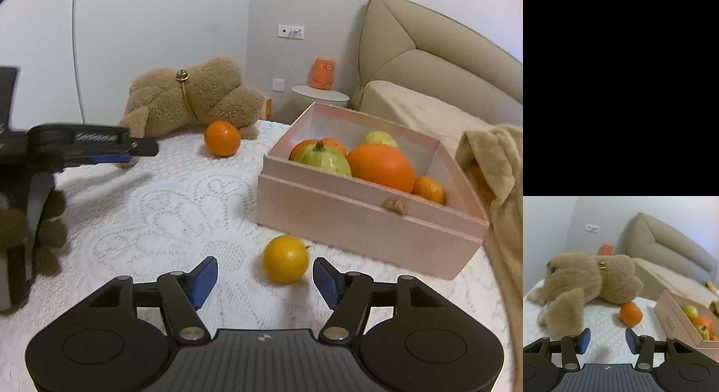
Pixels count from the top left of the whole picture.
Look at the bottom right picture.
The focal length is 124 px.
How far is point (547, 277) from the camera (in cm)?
19.7
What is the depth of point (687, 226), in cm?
126.8
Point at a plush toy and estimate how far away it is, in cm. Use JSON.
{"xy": [590, 280], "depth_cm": 20.5}
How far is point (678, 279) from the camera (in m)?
0.88
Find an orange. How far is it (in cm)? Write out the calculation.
Pixel: (631, 313)
Opposite edges: (622, 305), (638, 324)
Span in the image = √((638 − 622)² + (324 − 305)²) = 25 px
Actual span ≈ 4.9 cm
Distance = focal length × actual span / span in the image = 124 × 4.9 / 25 = 24.3 cm
